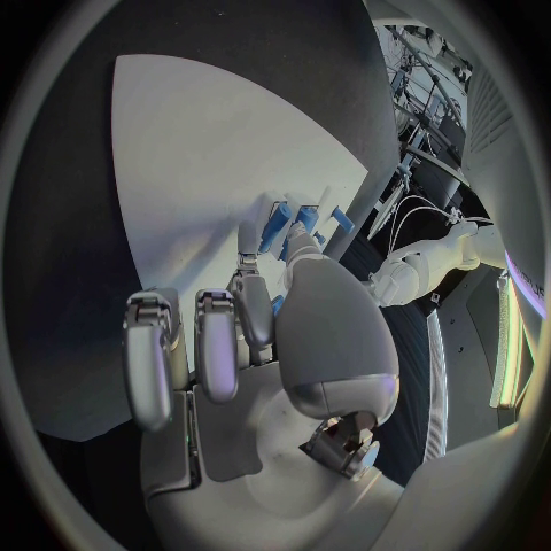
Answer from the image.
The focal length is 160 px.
Q: How far is the surface at [186, 160] to the surface at [231, 147]? Tell me briefly.
A: Looks like 1.2 inches.
Q: Give the depth of the board at [195, 162] relative to the camera. Tell me briefly.
A: The camera is 3.1 inches from the board at [195, 162].
Q: Estimate depth: the surface at [153, 204]. Tell me briefly.
A: Close to 2.9 inches.
Q: Which is farther from the spot the photo was taken from, the surface at [362, 144] or the surface at [274, 150]? Tell me briefly.
A: The surface at [362, 144].
Q: How far does the camera sit from the surface at [231, 147]? Tell me briefly.
A: Looks like 3.4 inches.
